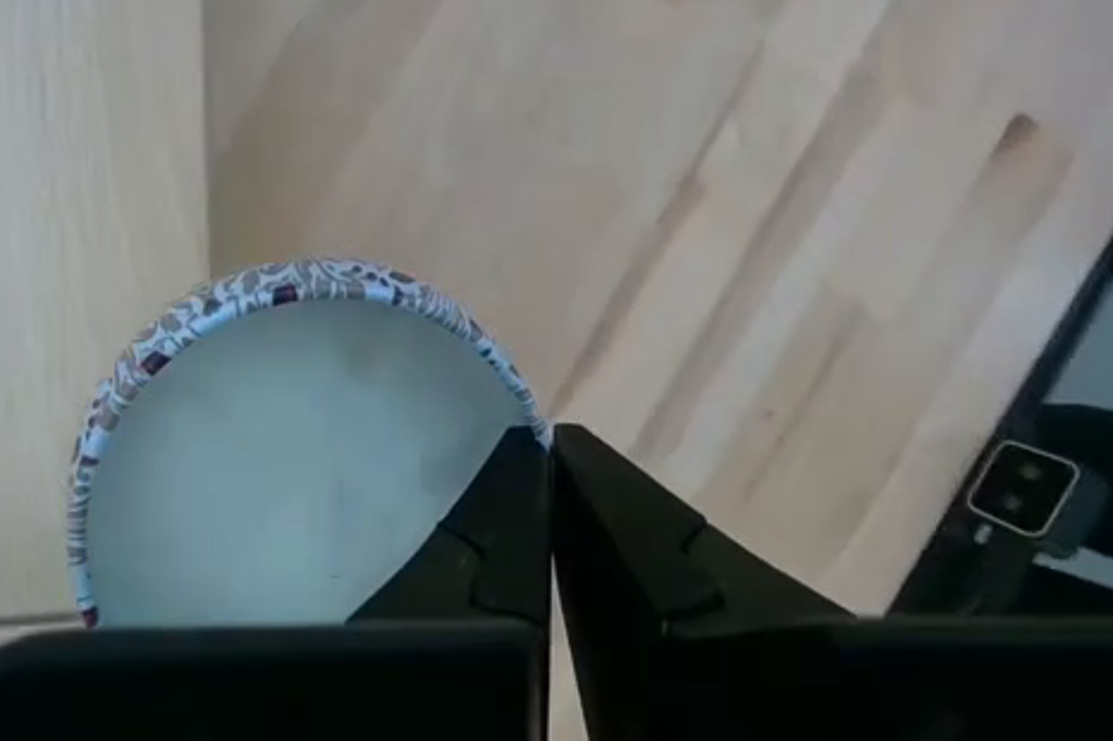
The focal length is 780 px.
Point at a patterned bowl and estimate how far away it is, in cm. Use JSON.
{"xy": [306, 405], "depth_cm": 10.5}
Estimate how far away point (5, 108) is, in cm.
18.3
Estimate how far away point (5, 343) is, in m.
0.189
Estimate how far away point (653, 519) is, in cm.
7.5
